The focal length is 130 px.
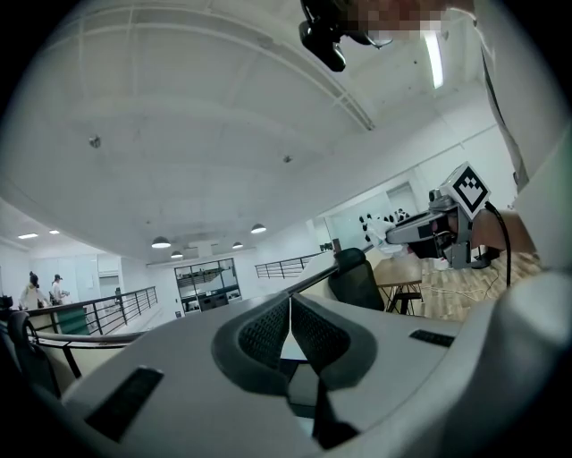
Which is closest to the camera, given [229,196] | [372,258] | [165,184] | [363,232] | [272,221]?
[372,258]

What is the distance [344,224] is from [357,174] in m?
2.76

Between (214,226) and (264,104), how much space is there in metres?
5.37

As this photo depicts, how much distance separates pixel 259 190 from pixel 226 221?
2.43 m

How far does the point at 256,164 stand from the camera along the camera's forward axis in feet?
10.69

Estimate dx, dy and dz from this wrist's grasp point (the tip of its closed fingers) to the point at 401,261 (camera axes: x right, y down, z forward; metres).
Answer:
(1.451, 0.388, 1.293)

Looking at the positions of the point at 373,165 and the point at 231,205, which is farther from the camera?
the point at 231,205

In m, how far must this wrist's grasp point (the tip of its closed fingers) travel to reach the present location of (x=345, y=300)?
1.04

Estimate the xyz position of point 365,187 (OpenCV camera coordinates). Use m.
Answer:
(1.854, -0.953, 2.881)

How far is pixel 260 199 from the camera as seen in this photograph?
16.574ft

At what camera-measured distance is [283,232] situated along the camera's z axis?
5.87 m

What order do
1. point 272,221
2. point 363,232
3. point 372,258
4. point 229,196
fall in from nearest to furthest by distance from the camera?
point 372,258 → point 229,196 → point 363,232 → point 272,221

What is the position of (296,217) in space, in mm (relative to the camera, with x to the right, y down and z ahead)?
(289, -337, 4716)

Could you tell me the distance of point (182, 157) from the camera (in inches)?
87.90

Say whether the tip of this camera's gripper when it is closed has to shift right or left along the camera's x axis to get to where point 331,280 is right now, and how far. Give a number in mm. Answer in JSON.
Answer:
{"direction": "right", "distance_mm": 324}

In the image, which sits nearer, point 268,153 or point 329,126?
point 329,126

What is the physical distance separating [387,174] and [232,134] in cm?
332.2

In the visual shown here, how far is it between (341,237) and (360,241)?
827mm

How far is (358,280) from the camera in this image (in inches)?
41.08

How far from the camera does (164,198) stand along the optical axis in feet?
9.85

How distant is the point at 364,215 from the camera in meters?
4.71

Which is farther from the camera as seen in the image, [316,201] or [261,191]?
[261,191]

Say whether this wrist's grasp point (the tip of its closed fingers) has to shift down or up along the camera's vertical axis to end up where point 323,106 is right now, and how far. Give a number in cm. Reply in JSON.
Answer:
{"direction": "up", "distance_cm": 232.4}

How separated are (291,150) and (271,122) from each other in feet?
3.35

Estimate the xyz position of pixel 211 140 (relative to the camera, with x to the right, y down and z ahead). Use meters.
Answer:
(-1.496, -1.689, 2.155)

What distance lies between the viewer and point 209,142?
218.0 cm

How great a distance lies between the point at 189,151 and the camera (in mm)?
2168
